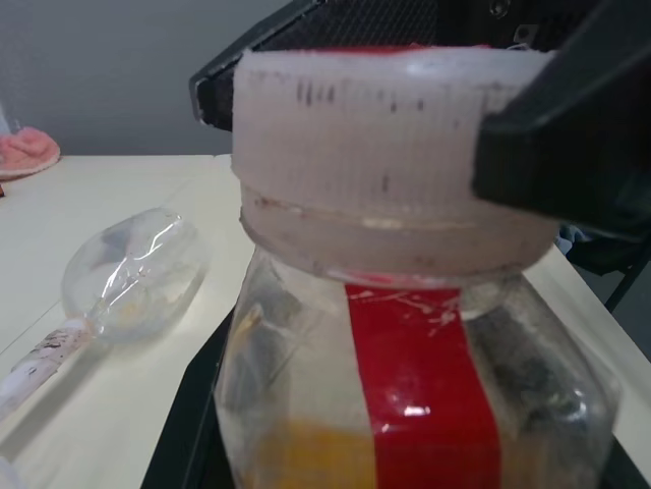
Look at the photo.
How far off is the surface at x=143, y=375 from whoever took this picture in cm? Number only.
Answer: 24.5
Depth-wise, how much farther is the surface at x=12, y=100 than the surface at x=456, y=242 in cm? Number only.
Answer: 70.3
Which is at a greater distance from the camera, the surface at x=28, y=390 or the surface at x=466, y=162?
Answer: surface at x=28, y=390
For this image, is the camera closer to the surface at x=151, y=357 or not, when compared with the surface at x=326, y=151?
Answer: nope
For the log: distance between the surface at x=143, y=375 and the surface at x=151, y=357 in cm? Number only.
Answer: 1.5
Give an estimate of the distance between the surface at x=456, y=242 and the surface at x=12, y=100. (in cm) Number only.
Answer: 98.3
